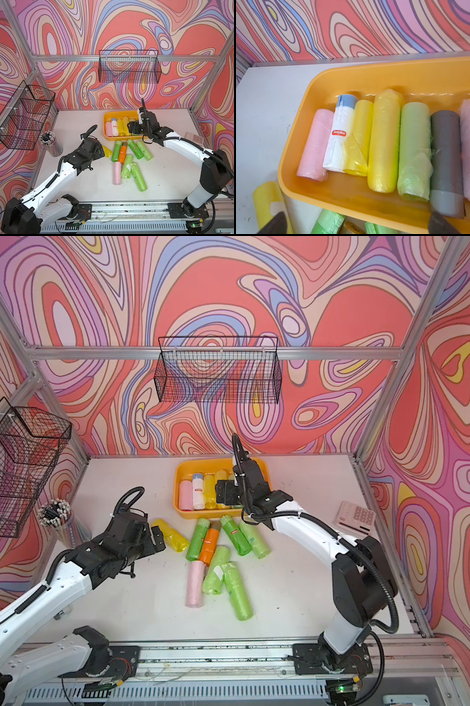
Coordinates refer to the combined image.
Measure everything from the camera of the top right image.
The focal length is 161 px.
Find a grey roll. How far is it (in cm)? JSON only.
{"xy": [446, 160], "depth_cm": 23.3}
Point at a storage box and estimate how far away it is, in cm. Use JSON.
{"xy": [408, 70], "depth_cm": 29.7}
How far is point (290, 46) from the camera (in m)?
0.52
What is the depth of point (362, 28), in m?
0.40
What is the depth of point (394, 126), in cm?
27.7
